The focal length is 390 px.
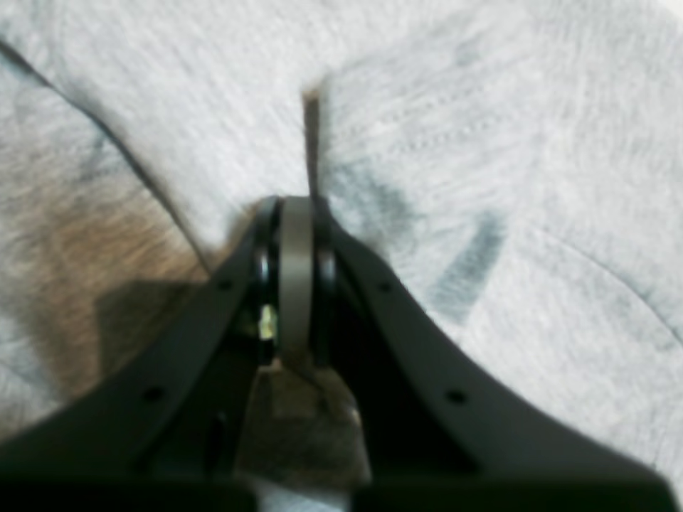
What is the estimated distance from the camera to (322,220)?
9.9cm

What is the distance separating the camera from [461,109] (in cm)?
10.6

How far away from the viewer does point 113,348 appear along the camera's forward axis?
0.108 m

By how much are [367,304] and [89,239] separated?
8.2 cm

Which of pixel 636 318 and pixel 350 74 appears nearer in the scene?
pixel 350 74

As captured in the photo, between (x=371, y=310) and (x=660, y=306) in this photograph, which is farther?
(x=660, y=306)

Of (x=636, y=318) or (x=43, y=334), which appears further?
(x=636, y=318)

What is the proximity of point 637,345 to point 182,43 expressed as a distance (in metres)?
0.174

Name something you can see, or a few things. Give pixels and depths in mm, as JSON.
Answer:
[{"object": "grey cloth", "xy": [522, 143], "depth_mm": 112}]

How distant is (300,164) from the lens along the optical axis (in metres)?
0.104

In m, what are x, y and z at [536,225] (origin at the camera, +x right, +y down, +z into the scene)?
(0.061, -0.010, 0.129)

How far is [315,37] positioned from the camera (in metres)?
0.106

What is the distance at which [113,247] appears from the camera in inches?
4.17

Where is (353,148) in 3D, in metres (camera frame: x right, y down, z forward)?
(0.003, -0.028, 0.101)

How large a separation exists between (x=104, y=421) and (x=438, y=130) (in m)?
0.097

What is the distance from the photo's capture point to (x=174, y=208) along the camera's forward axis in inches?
4.03

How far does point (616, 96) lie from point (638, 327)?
0.079 meters

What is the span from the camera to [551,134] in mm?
135
